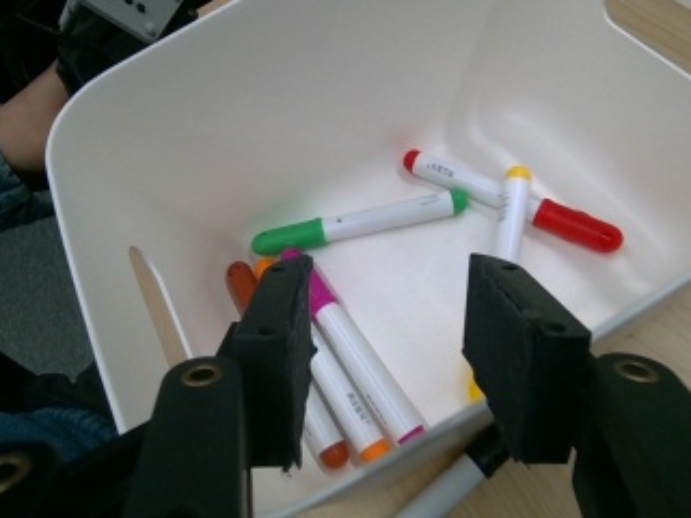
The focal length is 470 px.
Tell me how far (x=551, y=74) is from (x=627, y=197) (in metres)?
0.082

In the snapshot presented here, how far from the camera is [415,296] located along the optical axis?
0.882 feet

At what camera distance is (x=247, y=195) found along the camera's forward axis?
0.881 feet

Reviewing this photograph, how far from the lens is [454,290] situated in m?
0.267

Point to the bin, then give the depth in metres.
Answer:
[346,98], 0.253 metres

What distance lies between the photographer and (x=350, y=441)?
0.235 m

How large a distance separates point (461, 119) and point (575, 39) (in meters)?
0.080

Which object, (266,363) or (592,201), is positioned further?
(592,201)

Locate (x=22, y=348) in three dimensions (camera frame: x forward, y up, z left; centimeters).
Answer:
(97.9, -18.8, 67.7)

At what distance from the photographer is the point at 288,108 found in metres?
0.239

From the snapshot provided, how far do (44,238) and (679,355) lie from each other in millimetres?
1237

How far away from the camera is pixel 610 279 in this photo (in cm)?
25.4

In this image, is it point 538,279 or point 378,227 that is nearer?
point 538,279

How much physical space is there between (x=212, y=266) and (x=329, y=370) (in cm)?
9.2

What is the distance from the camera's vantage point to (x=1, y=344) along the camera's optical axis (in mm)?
993

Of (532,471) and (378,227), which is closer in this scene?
(532,471)

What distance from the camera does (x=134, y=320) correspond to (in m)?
0.161

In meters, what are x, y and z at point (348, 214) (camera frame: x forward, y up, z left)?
(0.283, 0.027, -0.002)
